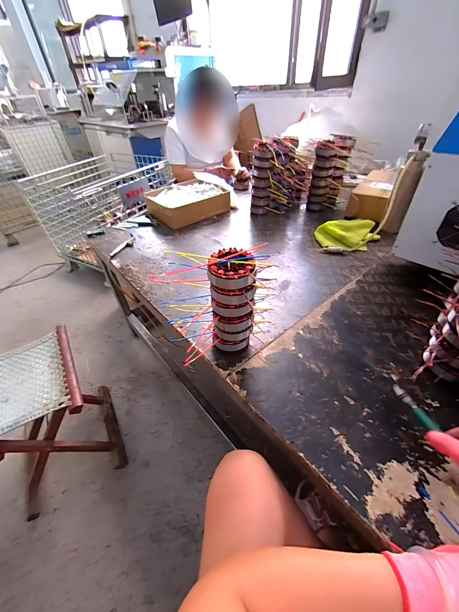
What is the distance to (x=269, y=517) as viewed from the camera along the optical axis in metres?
0.384

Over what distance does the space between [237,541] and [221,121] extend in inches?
65.60

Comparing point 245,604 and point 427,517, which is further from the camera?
point 427,517

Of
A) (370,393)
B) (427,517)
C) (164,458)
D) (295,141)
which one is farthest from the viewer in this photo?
(295,141)

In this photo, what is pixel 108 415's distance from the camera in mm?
1021

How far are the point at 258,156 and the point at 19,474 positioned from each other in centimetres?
150.7

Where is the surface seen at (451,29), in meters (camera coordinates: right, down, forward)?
(1.035, -1.292, 1.186)

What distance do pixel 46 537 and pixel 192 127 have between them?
5.920ft

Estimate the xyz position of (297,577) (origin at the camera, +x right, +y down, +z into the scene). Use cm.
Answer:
(7.1, 28.1, 26.3)

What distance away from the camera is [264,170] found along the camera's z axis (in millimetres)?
1015

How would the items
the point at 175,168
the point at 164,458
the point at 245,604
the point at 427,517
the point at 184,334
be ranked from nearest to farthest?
the point at 245,604 → the point at 427,517 → the point at 184,334 → the point at 164,458 → the point at 175,168

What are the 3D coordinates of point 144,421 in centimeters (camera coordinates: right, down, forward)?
(-34.5, 46.7, 102.9)

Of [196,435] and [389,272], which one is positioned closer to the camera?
[389,272]

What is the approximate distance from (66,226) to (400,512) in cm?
194.4

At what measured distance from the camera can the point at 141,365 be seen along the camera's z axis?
123.4 centimetres

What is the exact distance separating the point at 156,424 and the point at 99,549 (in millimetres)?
372

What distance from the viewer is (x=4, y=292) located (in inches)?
67.07

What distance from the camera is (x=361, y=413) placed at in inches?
18.49

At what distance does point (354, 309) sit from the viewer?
665 mm

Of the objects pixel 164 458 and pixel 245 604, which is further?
pixel 164 458

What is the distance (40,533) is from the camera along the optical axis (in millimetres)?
788

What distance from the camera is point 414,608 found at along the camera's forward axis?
242 millimetres

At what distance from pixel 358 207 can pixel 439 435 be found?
88.7 cm
